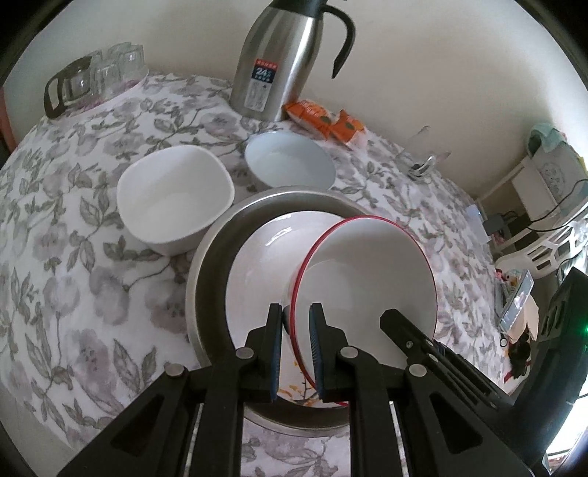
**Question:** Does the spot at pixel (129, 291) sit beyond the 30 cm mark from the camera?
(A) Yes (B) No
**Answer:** (B)

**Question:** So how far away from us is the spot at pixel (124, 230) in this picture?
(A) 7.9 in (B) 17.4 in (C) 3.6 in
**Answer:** (A)

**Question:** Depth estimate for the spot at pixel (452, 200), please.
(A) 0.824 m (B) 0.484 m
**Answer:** (B)

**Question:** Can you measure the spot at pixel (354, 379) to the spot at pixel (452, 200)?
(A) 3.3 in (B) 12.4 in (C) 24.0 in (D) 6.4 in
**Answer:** (C)

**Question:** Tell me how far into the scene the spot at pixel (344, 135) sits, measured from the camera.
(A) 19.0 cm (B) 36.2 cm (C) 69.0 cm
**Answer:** (B)

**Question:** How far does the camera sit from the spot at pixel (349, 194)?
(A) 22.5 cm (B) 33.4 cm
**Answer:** (B)

